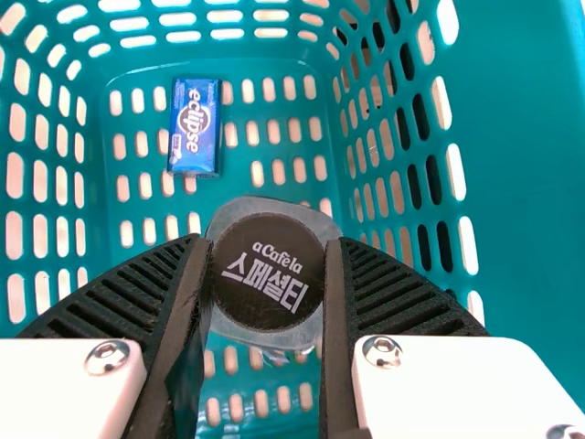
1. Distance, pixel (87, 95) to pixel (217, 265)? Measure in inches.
9.3in
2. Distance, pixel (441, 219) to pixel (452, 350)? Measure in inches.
4.7in
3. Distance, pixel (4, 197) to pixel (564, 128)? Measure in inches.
10.0in
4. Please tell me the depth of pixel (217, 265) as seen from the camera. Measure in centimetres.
11.3cm
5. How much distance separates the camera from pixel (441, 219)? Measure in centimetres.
17.6cm
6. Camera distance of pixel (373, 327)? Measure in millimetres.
81mm
